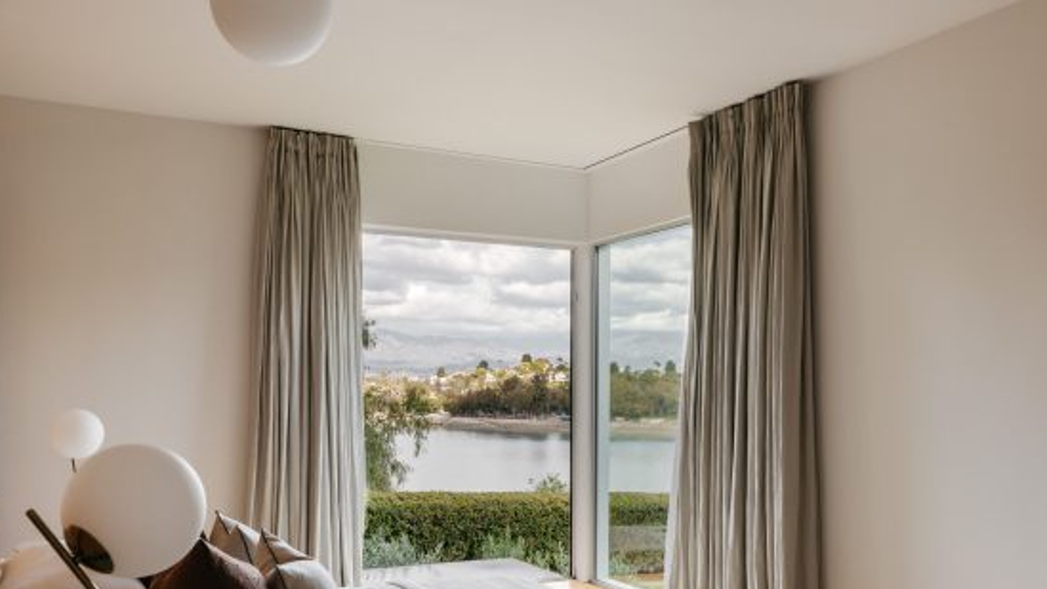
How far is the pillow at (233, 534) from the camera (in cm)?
278.1
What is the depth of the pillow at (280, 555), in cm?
268.0
